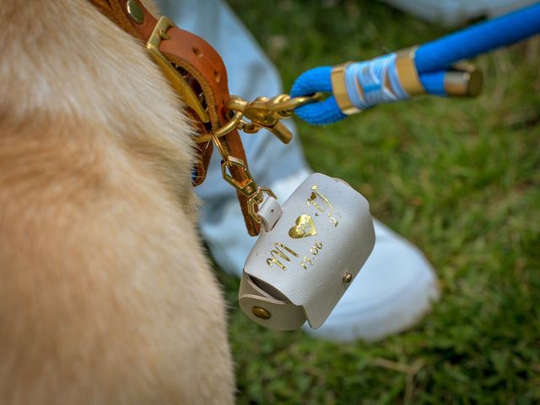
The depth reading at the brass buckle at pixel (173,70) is 50.5 cm.
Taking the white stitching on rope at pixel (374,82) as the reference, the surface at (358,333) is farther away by 27.0 cm.
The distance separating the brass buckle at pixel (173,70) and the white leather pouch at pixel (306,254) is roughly 11.7 cm.
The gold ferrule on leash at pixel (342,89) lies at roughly 55.8 cm from the camera.
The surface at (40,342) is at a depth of 43.1 cm.
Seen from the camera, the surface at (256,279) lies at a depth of 52.4 cm.
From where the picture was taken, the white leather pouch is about 52.1 cm away.
